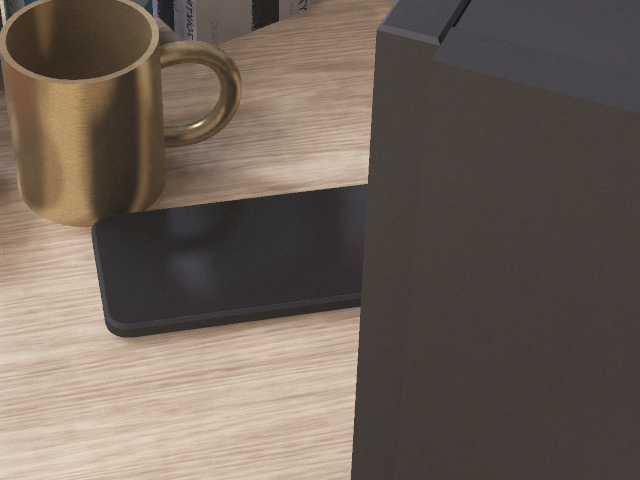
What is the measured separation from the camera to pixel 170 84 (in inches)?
31.34

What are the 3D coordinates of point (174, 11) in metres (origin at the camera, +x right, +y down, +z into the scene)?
(-0.075, -0.118, 0.819)

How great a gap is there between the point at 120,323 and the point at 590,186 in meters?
0.37

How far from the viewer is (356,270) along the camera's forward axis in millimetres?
686

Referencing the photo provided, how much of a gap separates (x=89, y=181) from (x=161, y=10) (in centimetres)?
16.5

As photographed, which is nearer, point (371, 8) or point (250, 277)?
point (250, 277)

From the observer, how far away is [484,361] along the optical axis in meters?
0.37

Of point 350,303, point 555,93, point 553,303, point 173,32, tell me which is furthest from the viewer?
point 173,32

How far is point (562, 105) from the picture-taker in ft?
1.02

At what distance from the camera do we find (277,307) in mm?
670

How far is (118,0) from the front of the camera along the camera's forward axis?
0.71 metres

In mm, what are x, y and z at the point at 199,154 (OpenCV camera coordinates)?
(-58, -41, 755)

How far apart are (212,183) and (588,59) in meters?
0.43

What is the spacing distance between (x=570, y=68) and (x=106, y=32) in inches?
17.17

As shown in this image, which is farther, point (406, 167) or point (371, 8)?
point (371, 8)

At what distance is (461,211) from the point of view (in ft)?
1.11

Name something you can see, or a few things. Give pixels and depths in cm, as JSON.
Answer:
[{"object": "mug", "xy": [103, 120], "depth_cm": 67.7}]

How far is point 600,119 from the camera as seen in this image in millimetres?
311
